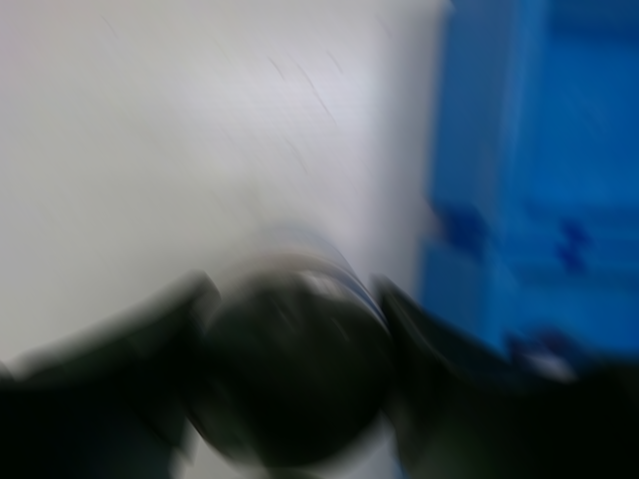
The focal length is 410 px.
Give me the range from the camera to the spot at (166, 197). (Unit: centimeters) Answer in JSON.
{"answer_cm": 25.8}
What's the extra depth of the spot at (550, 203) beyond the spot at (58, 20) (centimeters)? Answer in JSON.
{"answer_cm": 4.3}
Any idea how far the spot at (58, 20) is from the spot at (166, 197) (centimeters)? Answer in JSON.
{"answer_cm": 12.2}
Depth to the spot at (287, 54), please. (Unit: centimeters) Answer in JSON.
{"answer_cm": 25.5}
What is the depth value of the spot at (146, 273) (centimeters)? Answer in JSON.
{"answer_cm": 26.3}
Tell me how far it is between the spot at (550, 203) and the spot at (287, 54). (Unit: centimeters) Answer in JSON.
{"answer_cm": 20.4}
